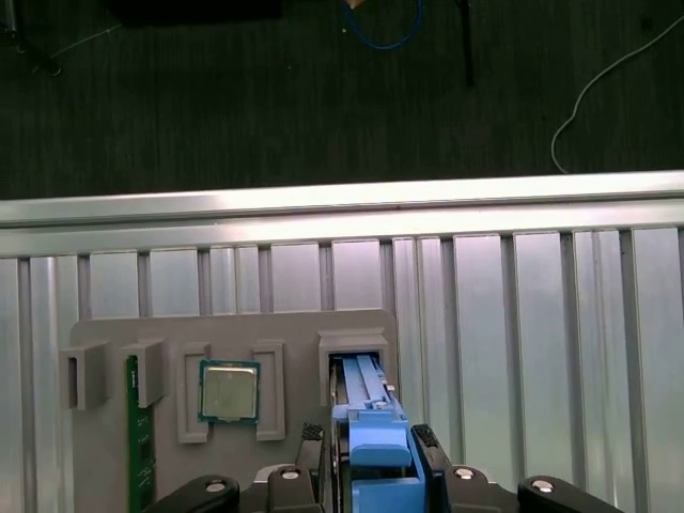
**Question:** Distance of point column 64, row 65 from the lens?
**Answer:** 109.9 centimeters

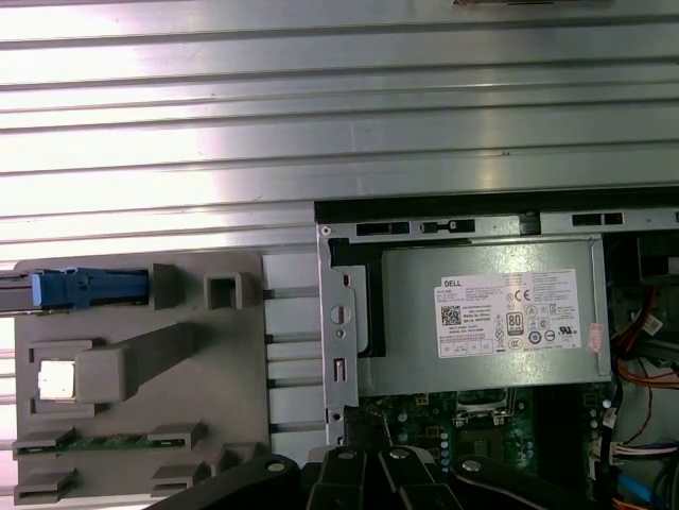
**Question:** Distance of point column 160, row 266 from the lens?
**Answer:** 34.4 centimeters

